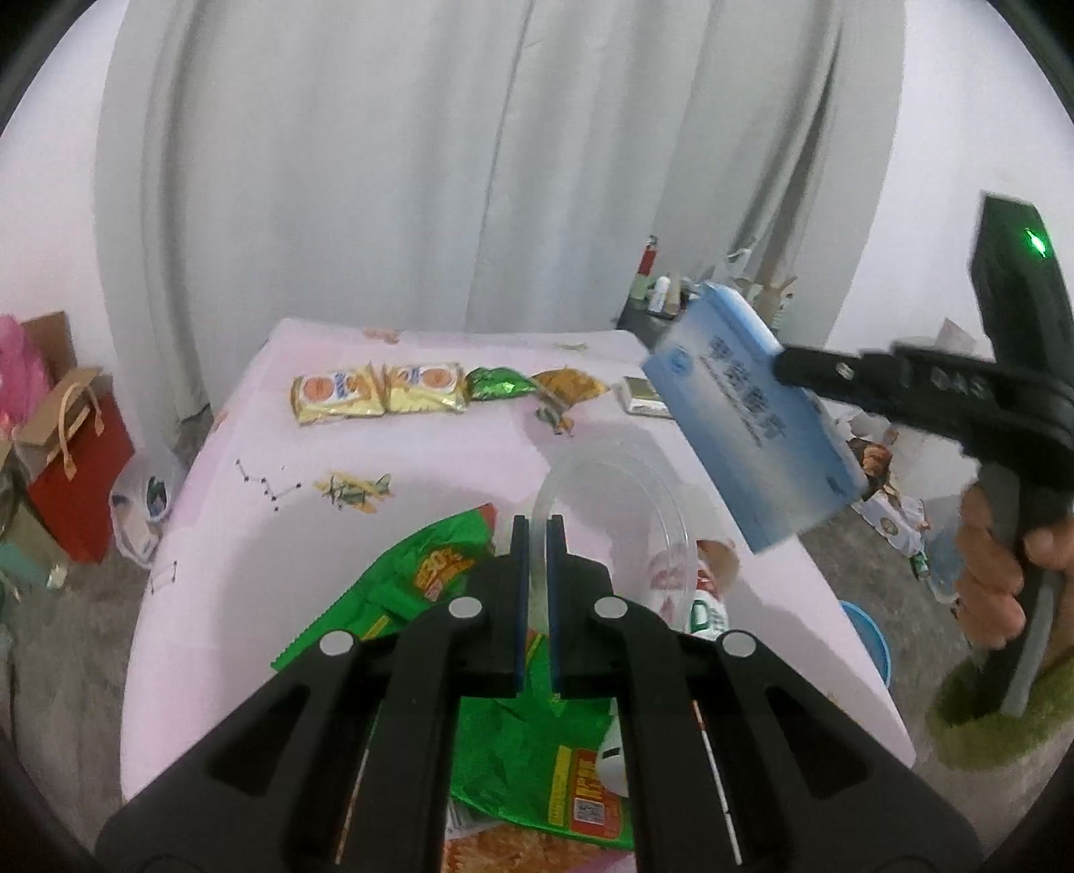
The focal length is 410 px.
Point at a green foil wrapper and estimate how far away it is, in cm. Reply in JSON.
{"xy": [486, 383], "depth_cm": 44.7}
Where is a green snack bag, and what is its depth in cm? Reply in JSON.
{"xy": [423, 568], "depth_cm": 22.3}
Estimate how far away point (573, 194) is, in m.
0.849
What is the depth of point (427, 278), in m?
0.882
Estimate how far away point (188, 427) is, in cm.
93.1
